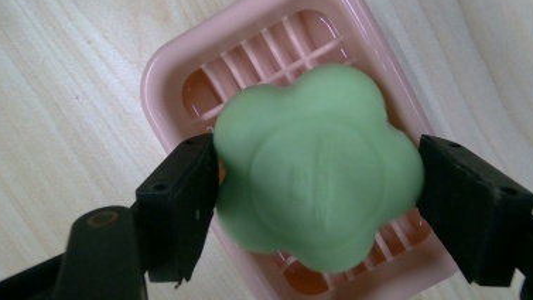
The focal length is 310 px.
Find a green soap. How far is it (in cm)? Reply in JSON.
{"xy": [325, 173], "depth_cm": 6.9}
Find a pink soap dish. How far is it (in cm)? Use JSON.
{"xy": [300, 26], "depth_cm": 11.9}
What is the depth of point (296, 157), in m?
0.07
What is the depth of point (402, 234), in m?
0.12
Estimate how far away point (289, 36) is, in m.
0.12
